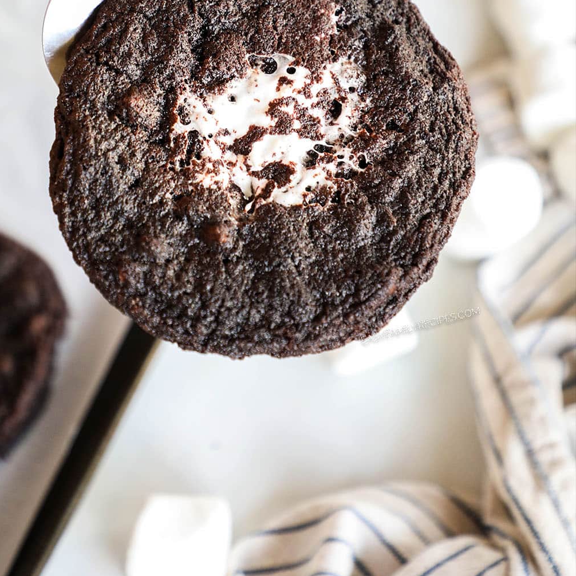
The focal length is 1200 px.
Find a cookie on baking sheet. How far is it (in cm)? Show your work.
Location: (257, 149)
Edge pixels: (57, 127), (471, 173)
Span in pixels = sqrt((471 - 57)^2 + (173 - 127)^2) = 417 px
Physical span: about 9.8 cm
Distance = focal length * physical span / span in pixels = 1200 * 9.8 / 417 = 28.2 cm
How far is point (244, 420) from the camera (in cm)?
37.1
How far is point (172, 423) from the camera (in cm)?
37.0
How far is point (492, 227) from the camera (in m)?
0.347
